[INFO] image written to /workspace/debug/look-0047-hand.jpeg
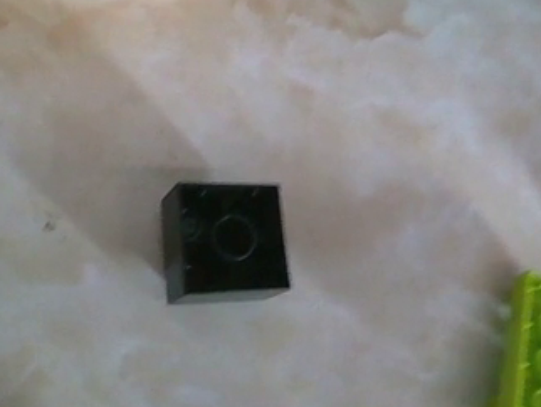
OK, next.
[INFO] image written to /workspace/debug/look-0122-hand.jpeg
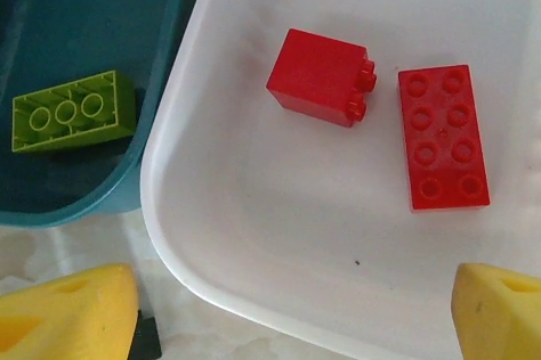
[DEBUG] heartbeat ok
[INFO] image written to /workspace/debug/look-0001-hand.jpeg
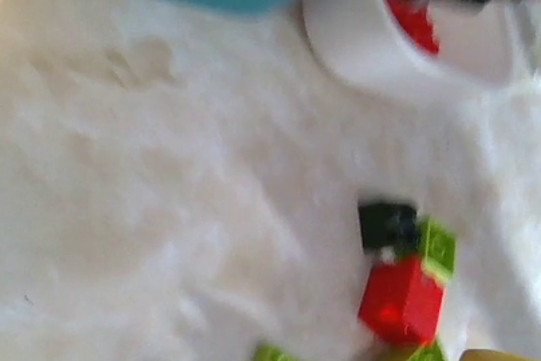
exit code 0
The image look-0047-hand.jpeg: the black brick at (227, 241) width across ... 3.5 cm
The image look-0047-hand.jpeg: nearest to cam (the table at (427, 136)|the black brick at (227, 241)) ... The black brick
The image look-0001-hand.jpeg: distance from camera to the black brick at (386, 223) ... 32.2 cm
